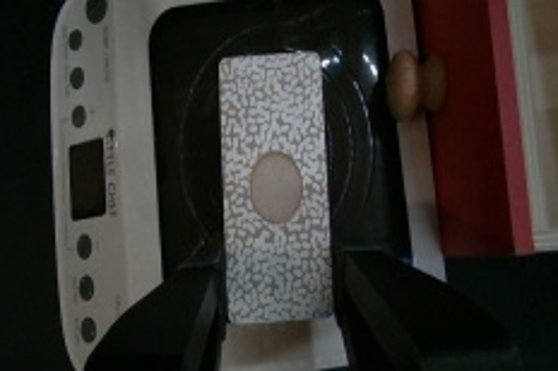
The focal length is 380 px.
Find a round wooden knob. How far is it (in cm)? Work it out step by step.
Location: (407, 85)
Edges: (386, 86), (446, 86)
Size in pixels = 446 − 386 = 60 px
Physical size ≈ 2.4 cm
Depth = focal length × physical size ÷ size in pixels = 380 × 2.4 ÷ 60 = 15.2 cm
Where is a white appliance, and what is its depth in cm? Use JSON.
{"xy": [121, 162], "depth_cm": 18.1}
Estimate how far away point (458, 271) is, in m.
0.18
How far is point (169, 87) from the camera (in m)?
0.18
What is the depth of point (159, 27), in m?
0.19
